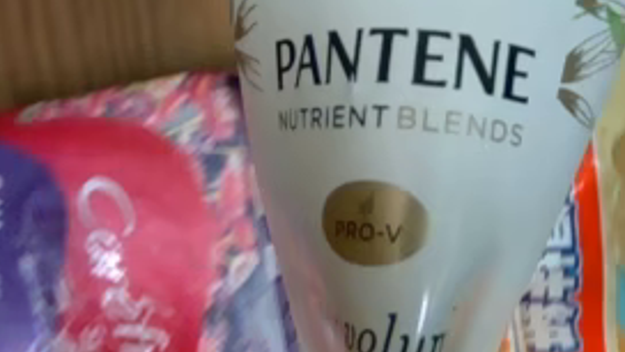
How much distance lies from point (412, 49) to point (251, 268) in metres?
0.150

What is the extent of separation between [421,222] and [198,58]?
0.701ft

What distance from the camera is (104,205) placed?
0.233 metres

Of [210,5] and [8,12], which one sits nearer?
[210,5]

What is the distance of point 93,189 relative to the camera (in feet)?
0.769

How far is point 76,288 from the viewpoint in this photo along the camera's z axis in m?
0.236

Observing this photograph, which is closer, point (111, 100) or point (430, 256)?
point (430, 256)

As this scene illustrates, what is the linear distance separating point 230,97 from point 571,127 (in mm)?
150

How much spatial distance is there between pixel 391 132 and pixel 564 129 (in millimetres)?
22

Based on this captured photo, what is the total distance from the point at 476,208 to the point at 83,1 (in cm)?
24.5

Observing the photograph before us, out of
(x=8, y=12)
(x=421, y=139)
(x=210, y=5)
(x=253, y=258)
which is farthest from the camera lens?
(x=8, y=12)

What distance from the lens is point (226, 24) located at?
0.280m

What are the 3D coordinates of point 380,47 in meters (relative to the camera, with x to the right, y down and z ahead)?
(0.008, -0.014, 0.083)

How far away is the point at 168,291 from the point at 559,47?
0.168 metres

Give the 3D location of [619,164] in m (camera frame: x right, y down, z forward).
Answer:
(0.089, -0.003, 0.209)

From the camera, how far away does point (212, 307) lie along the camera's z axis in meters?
0.226

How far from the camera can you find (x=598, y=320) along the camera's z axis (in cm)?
20.8

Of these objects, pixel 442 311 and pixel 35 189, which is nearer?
pixel 442 311

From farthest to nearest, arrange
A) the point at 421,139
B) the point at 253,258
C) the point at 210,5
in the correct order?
the point at 210,5 → the point at 253,258 → the point at 421,139

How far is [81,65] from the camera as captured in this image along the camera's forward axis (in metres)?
0.296

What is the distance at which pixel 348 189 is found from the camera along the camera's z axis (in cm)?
8.4

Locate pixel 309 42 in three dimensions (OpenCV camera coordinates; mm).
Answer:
(0, -15, 87)

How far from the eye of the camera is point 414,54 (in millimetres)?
82
